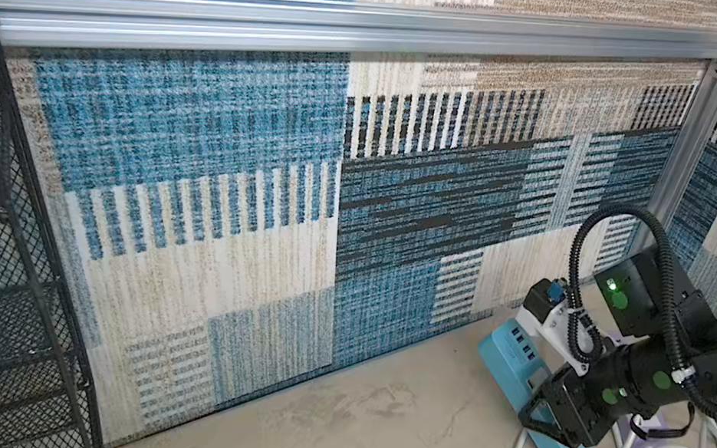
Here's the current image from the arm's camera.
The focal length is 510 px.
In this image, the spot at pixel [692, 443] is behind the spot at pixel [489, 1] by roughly 75 millimeters.
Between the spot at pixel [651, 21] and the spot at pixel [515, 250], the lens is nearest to the spot at pixel [651, 21].
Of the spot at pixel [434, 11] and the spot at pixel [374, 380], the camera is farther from the spot at pixel [374, 380].
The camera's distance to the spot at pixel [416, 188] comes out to 555 millimeters.
